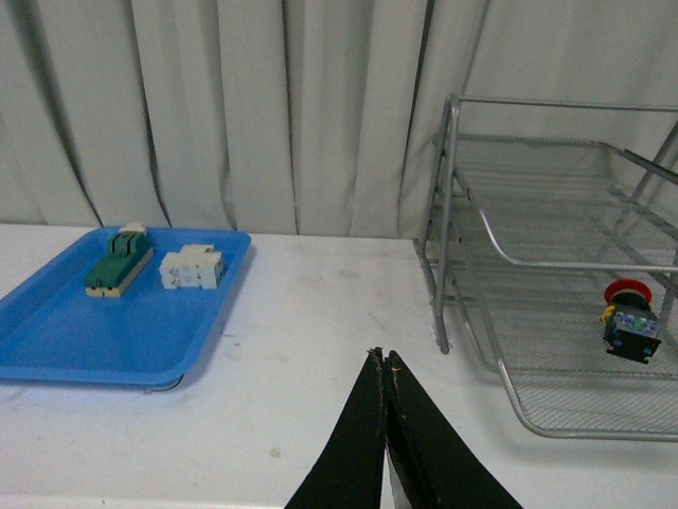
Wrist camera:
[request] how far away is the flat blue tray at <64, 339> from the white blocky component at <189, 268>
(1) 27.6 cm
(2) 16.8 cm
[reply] (2) 16.8 cm
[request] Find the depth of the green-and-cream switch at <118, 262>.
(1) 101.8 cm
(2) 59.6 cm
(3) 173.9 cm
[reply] (2) 59.6 cm
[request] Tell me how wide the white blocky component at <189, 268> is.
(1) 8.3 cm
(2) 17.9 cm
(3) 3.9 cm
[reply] (1) 8.3 cm
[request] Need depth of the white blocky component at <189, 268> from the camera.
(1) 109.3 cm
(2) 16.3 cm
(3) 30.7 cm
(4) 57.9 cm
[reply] (4) 57.9 cm
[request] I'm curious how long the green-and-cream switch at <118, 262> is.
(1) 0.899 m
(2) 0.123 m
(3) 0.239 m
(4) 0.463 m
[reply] (2) 0.123 m
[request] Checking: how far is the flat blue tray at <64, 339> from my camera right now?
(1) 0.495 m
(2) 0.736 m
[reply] (1) 0.495 m
